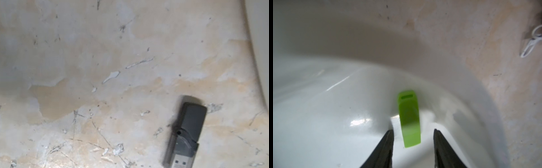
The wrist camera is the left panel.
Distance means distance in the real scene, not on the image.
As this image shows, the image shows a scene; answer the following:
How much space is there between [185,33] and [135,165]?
102 mm

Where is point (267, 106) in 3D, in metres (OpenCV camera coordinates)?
(0.092, 0.017, 0.192)

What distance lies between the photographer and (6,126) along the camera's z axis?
0.15 m

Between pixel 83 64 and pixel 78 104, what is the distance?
2.9cm

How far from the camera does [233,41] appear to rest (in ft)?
0.62

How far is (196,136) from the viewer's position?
0.18 metres

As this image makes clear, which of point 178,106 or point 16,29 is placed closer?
point 16,29

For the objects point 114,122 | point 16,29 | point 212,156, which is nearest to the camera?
point 16,29

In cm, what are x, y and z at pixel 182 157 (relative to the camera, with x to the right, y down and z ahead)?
(3.5, 5.4, 18.2)

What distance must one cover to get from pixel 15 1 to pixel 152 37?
0.10 meters

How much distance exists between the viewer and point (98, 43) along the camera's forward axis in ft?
0.54

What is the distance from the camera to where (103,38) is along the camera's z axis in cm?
16.6

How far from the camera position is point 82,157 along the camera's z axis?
0.558 ft

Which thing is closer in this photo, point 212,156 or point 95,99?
point 95,99

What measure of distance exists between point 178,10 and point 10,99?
0.14 m

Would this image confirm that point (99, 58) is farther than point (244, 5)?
No

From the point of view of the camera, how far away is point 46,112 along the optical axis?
16.0 cm

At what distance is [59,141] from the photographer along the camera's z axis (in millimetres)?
164

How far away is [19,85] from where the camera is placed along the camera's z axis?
6.04 inches

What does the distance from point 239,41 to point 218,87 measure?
3.3 centimetres

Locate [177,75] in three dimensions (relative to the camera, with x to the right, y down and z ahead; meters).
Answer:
(0.029, -0.005, 0.183)

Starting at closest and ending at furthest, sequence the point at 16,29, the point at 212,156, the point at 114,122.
1. the point at 16,29
2. the point at 114,122
3. the point at 212,156

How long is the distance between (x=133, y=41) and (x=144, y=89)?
0.115ft
